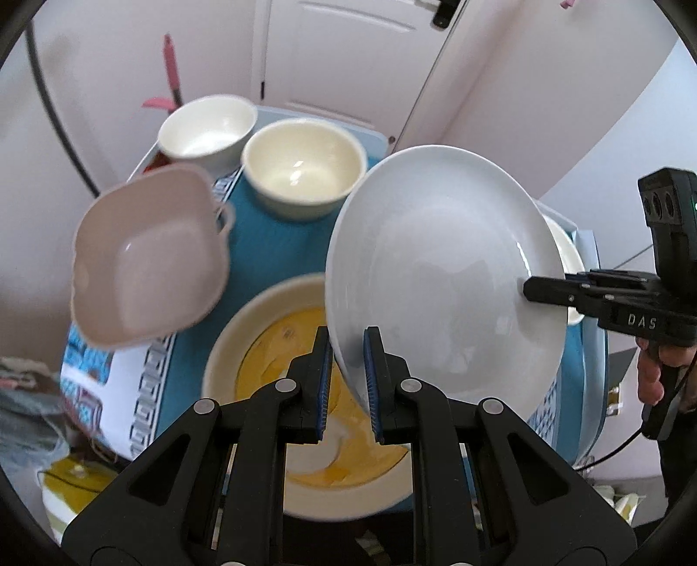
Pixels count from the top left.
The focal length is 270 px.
By how much does the camera's distance to point (459, 104) exceed its distance to point (312, 485)?

Approximately 790 millimeters

